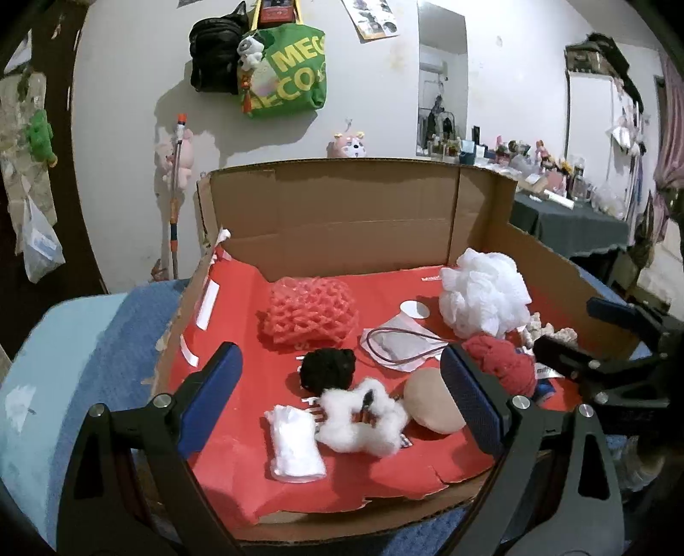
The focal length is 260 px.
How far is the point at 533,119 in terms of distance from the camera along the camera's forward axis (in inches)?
43.61

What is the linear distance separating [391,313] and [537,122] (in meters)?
1.796

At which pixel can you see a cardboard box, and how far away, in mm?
[342, 205], 276 mm

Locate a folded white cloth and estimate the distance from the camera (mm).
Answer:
(294,443), 123 mm

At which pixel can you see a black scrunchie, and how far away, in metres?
(326, 368), 0.166 metres

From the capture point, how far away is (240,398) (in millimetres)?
157

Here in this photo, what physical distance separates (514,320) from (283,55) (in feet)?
3.281

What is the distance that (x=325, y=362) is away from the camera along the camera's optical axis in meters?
0.167

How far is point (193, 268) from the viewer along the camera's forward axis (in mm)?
1169

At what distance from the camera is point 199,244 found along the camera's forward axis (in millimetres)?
1122

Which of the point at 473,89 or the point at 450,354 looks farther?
the point at 473,89

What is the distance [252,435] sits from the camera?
138 mm

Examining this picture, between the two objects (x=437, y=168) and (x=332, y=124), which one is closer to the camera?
(x=437, y=168)

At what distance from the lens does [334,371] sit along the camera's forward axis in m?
0.166

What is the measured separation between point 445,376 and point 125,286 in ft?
5.239

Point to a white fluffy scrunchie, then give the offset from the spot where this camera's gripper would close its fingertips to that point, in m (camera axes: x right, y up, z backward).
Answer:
[361,417], offset (0.014, -0.060, -0.024)

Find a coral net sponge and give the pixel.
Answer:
[310,309]

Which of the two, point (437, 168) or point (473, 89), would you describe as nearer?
point (437, 168)

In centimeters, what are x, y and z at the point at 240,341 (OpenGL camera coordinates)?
(-7.9, -5.5, -19.7)

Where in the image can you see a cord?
(398, 343)

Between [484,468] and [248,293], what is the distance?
24.8 centimetres

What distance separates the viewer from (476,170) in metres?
0.281

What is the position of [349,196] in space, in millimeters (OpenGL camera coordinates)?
(11, 81, -273)
